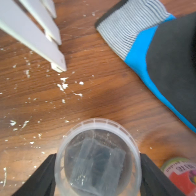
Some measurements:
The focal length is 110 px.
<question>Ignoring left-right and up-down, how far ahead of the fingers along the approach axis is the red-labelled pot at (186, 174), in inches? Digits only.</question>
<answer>0.3</answer>
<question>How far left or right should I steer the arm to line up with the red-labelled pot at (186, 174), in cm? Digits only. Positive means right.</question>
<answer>+9.2</answer>
